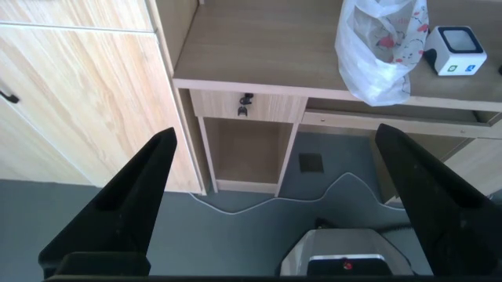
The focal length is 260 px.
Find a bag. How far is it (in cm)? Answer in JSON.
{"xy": [382, 24], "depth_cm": 69.3}
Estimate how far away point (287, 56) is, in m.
0.643
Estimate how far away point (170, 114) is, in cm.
68.0
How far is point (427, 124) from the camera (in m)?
0.671
